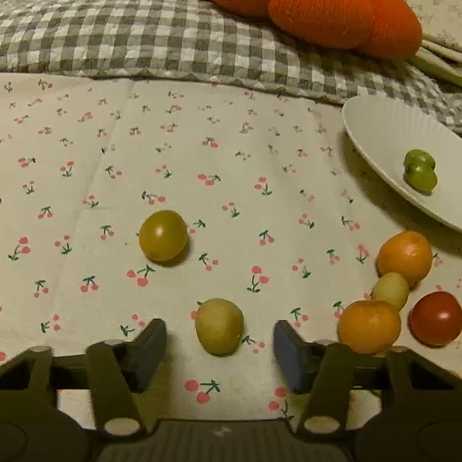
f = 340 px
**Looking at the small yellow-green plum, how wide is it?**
2.5 centimeters

